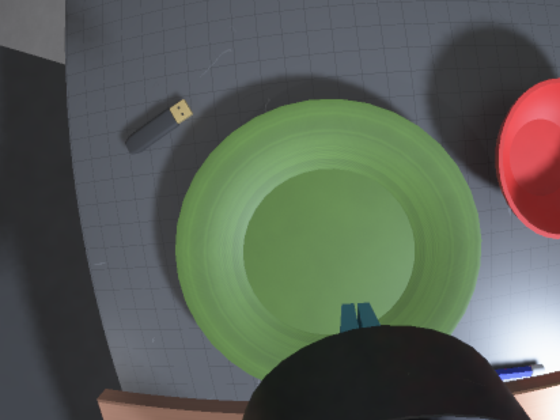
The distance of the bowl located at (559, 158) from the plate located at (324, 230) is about 18 cm.
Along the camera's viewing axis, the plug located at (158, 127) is 26 cm out.
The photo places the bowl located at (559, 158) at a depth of 24 cm.
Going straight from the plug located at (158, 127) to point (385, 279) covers 19 cm.
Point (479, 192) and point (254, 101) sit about 17 cm from each other.
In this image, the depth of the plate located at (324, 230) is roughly 27 cm.
